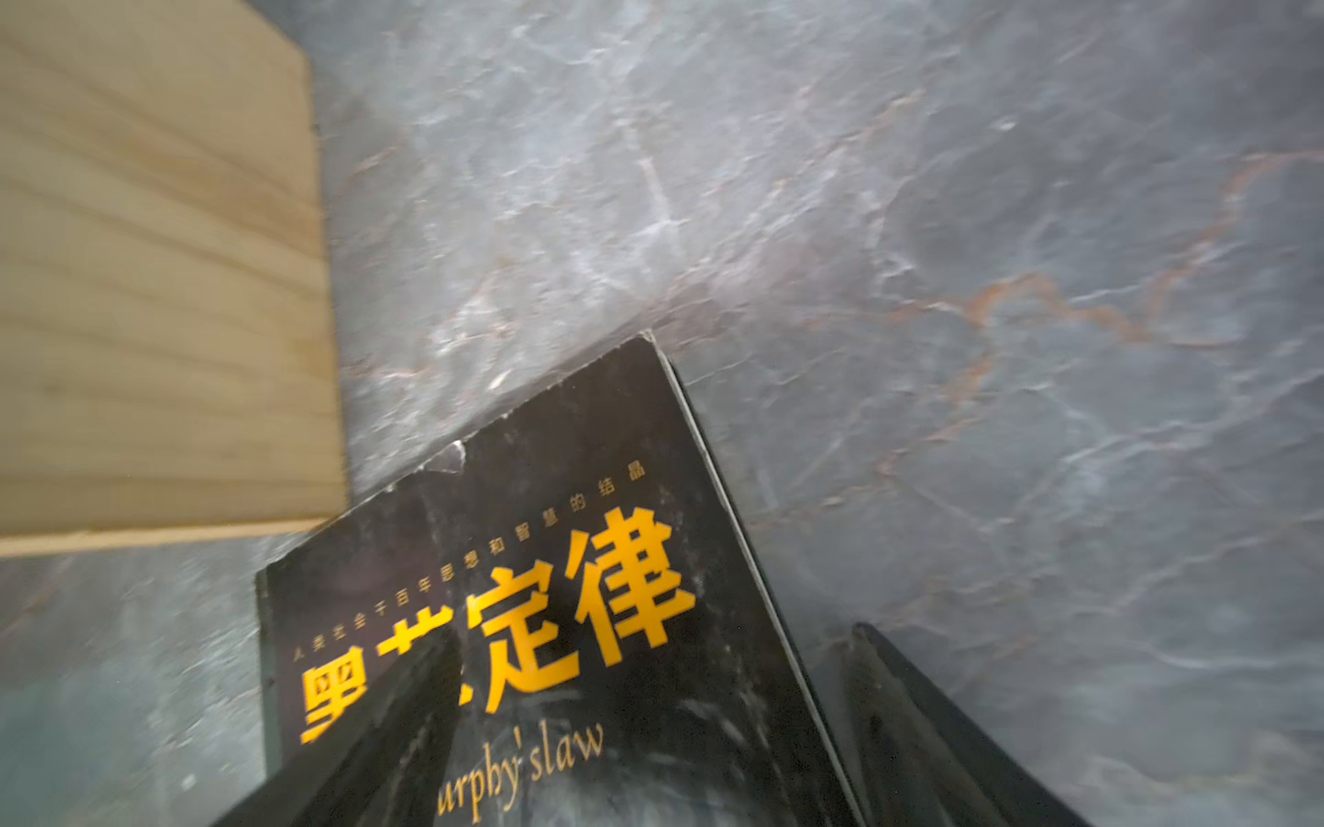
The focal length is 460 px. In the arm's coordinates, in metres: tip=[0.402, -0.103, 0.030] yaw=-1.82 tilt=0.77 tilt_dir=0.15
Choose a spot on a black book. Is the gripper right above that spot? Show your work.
Black book: at (573, 645)
Going straight down, the gripper lands at: (645, 660)
Offset right in the image ≈ -0.016 m
Offset up in the image ≈ 0.002 m
Image right, in the arm's axes = (cos(yaw), sin(yaw)) = (cos(-1.82), sin(-1.82)) = (-0.247, -0.969)
Image up, in the arm's axes = (-sin(yaw), cos(yaw)) = (0.969, -0.247)
Move = offset right × image right + offset up × image up = -0.016 × (-0.247, -0.969) + 0.002 × (0.969, -0.247) = (0.006, 0.015) m
Target = tip + move = (0.402, -0.103) + (0.006, 0.015) = (0.408, -0.088) m
Distance to move = √(0.006² + 0.015²) = 0.016 m
Lined up (within 0.02 m)? 0.016 < 0.02, so yes
